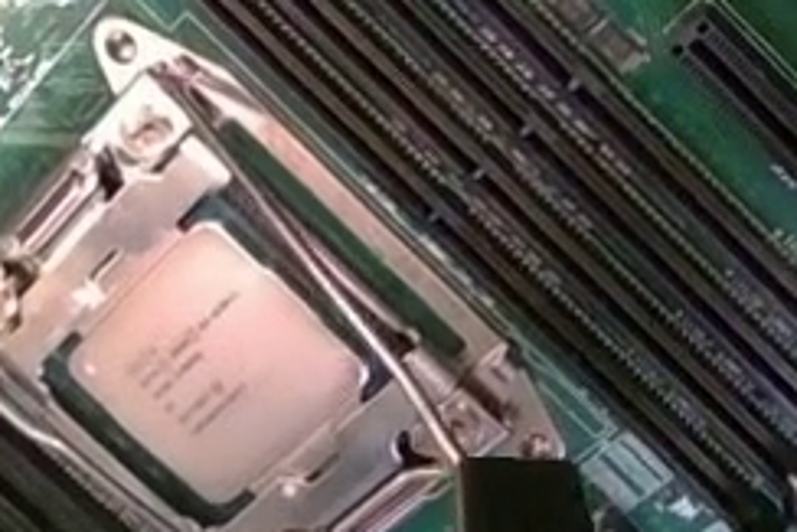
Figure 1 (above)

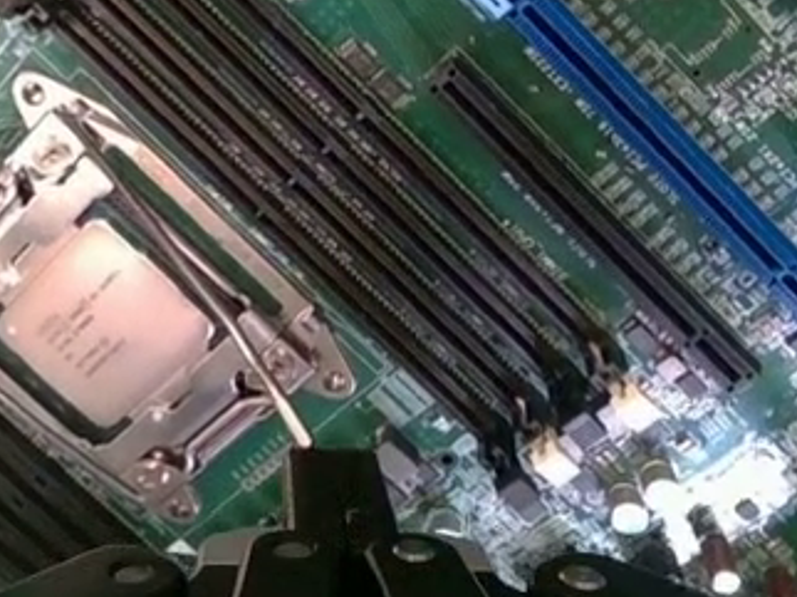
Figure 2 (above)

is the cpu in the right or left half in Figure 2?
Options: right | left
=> left
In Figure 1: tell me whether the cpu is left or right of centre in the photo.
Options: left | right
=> left
